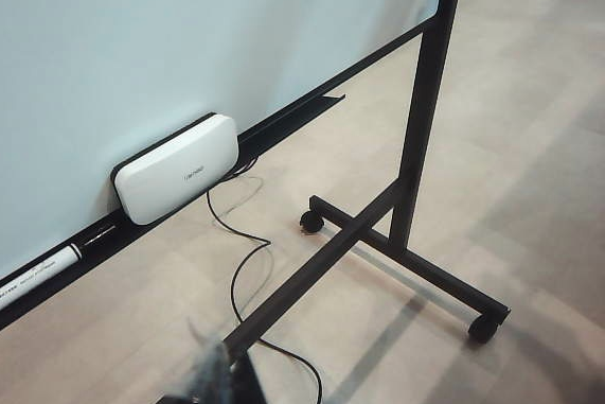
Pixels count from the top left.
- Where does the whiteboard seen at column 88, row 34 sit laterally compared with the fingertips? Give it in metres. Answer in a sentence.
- Centering the tool tip on the whiteboard seen at column 88, row 34 calls for a sideways translation of 0.13 m left.
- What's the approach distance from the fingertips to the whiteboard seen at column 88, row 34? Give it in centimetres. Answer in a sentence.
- The whiteboard seen at column 88, row 34 lies ahead of the gripper tips, along the gripper axis, by 29 cm.
